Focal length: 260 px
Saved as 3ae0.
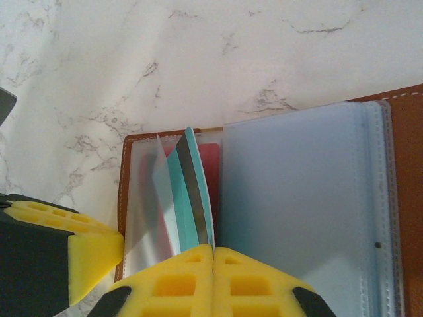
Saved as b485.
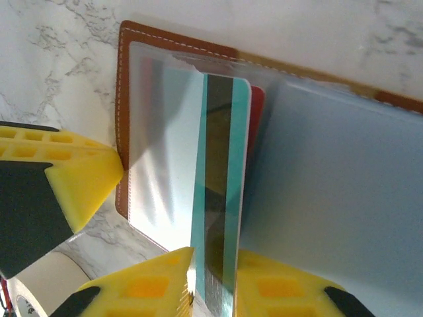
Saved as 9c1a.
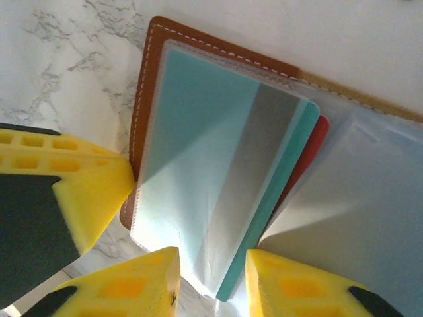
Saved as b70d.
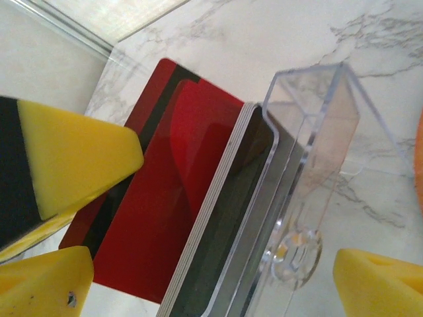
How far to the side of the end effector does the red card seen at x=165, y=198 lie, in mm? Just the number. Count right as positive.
-18
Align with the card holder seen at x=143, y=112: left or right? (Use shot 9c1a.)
left
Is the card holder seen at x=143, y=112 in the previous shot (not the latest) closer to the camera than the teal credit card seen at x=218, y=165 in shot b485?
no
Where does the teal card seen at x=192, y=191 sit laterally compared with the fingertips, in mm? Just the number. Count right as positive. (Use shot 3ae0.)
-8
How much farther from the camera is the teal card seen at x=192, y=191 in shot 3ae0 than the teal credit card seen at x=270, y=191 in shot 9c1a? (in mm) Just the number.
23
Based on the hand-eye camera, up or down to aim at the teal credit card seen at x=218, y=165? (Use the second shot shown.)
up
